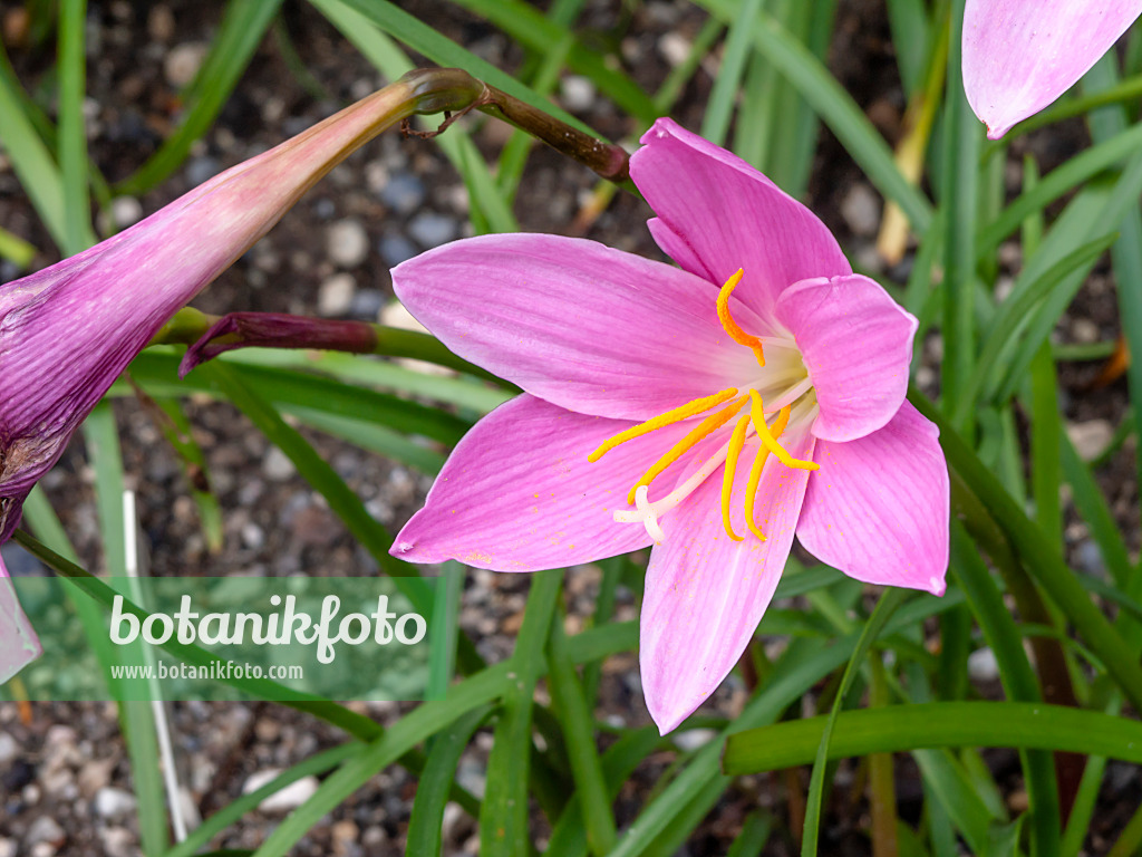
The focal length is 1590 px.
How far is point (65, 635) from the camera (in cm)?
27.8
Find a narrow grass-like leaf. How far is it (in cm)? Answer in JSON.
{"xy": [300, 393], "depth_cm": 21.4}
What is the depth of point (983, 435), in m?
0.22
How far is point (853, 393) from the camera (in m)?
0.17
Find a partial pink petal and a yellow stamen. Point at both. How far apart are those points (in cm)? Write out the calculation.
Partial pink petal: pixel (574, 320), depth ≈ 17.5 cm
Yellow stamen: pixel (663, 422), depth ≈ 17.5 cm
Difference across the image ≈ 1.5 cm
Depth difference = 17.5 - 17.5 = 0.0 cm
Straight-line distance = √(difference across the image² + depth difference²) = √(1.5² + 0.0²) = 1.5 cm
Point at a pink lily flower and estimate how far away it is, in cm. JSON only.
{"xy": [685, 412], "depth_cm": 17.6}
